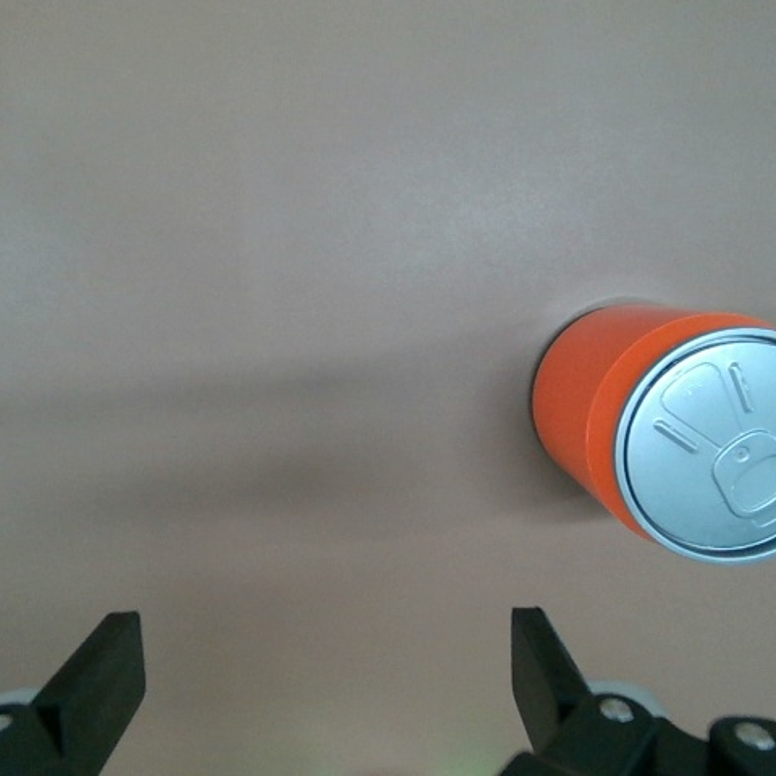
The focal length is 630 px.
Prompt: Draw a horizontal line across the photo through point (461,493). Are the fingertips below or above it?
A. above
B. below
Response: B.

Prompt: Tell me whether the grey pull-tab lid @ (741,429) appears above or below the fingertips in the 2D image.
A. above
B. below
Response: A.

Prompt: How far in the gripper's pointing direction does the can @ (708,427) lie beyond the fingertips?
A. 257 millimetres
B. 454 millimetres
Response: A.

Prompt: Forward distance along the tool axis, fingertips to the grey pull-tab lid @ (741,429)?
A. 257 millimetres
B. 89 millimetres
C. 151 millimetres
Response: A.

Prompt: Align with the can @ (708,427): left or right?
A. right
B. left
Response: A.

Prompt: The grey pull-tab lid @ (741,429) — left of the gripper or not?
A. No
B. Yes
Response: A.

